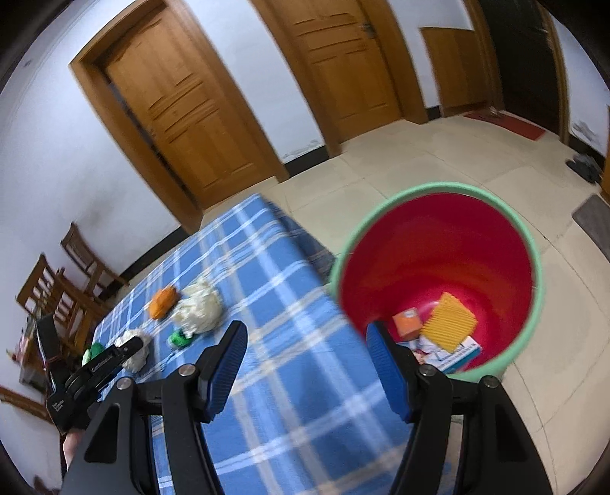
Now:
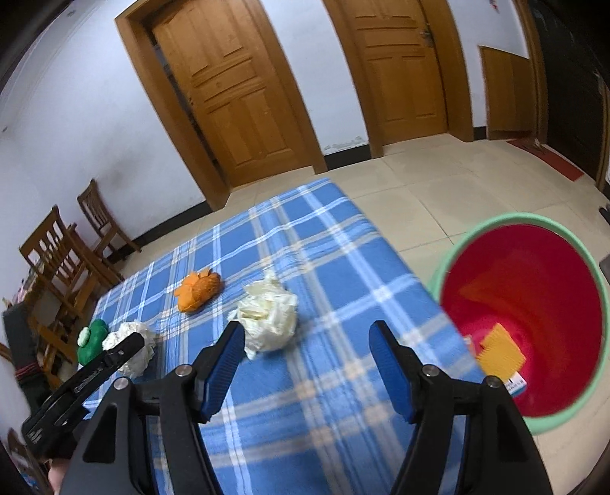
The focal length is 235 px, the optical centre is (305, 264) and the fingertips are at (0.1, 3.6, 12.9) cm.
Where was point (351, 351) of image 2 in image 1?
[253, 324]
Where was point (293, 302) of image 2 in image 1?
[207, 293]
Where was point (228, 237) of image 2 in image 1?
[184, 257]
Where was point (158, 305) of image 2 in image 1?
[139, 320]
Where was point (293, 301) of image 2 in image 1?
[206, 293]
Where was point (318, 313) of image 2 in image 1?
[236, 301]
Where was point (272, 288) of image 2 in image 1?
[201, 288]
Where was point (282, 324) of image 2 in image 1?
[203, 310]
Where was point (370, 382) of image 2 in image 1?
[264, 344]
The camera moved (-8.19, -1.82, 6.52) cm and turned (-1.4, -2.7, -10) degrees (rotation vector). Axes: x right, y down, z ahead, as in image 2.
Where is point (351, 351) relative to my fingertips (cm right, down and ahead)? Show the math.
Same point in image 1: (253, 324)
Lens distortion: too large to triangulate
Depth ~ 15.8 cm
Right of the camera ~ 3.3 cm
Down from the camera ~ 6.2 cm
Offset = (right, down, depth) - fingertips = (3.3, 6.2, 15.8) - (0.1, 3.6, 12.9) = (3.2, 2.6, 2.9) cm
Between the fingers? no
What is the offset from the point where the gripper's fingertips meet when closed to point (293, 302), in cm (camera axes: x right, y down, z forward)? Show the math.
Same point in image 1: (207, 293)
Lens distortion: too large to triangulate
Depth ~ 15.4 cm
Right of the camera = (x - centre x) * depth / focal length = (293 - 305) * 15.4 / 235 = -0.8 cm
Down from the camera = (y - centre y) * depth / focal length = (302 - 264) * 15.4 / 235 = 2.5 cm
Offset = (right, down, depth) - fingertips = (-0.8, 2.5, 15.4) - (0.1, 3.6, 12.9) = (-0.9, -1.1, 2.5) cm
Between the fingers? no
